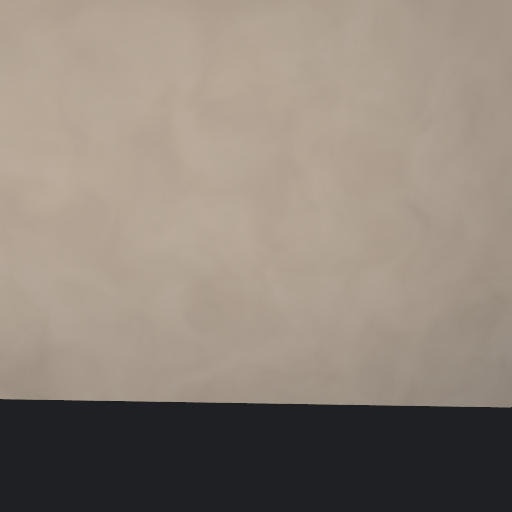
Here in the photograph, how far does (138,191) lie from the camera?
5.847ft

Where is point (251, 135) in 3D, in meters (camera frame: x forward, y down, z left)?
(1.803, -0.542, 0.020)

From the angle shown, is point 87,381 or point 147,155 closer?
point 147,155

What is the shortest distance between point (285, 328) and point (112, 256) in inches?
35.82

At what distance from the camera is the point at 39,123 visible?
1661mm

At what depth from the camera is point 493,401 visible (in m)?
2.36

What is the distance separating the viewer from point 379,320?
2.12 m

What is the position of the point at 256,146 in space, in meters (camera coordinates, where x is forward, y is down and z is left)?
(1.818, -0.496, -0.002)

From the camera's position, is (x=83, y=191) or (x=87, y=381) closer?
(x=83, y=191)

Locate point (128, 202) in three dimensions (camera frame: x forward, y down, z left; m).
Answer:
(1.786, -0.238, 0.568)

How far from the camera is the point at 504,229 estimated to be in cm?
211.1

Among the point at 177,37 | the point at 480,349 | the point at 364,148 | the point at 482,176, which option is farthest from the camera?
the point at 480,349

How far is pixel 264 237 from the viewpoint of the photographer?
6.296 feet

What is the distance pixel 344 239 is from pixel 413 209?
1.251 feet

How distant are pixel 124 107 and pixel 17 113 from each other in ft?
1.40

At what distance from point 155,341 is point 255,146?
1.04 metres

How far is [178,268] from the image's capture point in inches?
74.34

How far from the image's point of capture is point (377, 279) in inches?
81.18

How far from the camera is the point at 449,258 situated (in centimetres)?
209.9

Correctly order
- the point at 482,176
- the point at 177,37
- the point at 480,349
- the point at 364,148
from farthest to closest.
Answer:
1. the point at 480,349
2. the point at 482,176
3. the point at 364,148
4. the point at 177,37

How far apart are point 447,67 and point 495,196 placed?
691 millimetres

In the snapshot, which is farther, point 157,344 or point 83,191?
point 157,344

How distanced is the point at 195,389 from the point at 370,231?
1190 mm
